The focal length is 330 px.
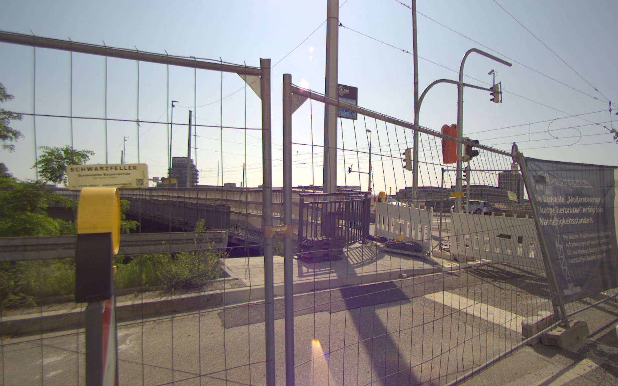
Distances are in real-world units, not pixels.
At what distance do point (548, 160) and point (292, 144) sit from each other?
13.7ft

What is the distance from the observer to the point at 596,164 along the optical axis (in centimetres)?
468

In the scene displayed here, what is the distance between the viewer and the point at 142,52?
1.31 m

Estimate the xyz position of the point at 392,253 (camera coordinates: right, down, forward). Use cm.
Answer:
(189, 132, 735)

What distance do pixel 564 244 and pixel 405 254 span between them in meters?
3.43

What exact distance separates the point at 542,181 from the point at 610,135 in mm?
43317

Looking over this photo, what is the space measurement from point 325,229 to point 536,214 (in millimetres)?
5772

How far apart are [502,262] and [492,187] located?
4.99m

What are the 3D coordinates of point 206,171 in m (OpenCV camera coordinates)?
(-0.37, -0.08, 1.20)

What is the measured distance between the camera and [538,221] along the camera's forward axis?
388 cm

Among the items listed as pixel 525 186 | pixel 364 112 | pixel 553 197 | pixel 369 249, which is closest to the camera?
pixel 364 112

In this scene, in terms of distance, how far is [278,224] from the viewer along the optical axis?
11.5 meters

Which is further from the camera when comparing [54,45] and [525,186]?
[525,186]

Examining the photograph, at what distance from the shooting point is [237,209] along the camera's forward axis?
48.4 ft

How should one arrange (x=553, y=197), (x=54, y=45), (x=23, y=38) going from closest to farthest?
(x=23, y=38), (x=54, y=45), (x=553, y=197)

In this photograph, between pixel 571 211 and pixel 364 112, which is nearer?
pixel 364 112

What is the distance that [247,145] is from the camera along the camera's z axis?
1458mm

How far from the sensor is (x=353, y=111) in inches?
70.5

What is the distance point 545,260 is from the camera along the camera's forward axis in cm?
357

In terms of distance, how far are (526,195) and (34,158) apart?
24.9ft

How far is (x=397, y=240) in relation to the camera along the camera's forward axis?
24.7 feet

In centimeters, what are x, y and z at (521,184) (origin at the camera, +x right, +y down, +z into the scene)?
(241, -9, 367)

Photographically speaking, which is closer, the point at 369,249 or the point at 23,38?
the point at 23,38
